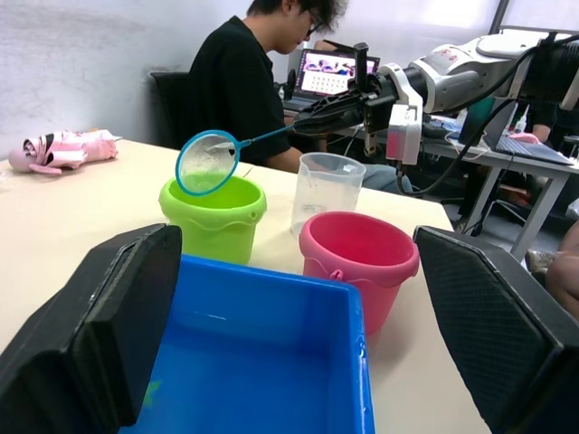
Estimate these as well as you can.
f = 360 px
Relative to the camera, pixel (304, 353) sits at a depth of 0.299 metres.
Relative to the camera, pixel (250, 201) sits at a depth of 0.406 metres.
Compared with pixel (361, 228), pixel (84, 163) is farther from the lens by 0.273 metres.
Between pixel (298, 127) and pixel (498, 405), the one more in the foreground is pixel (498, 405).
The straight-line distance between pixel (84, 163) and pixel (361, 228) is 0.542 metres.
The distance of pixel (250, 201) from pixel (478, 72) is about 0.277 metres.
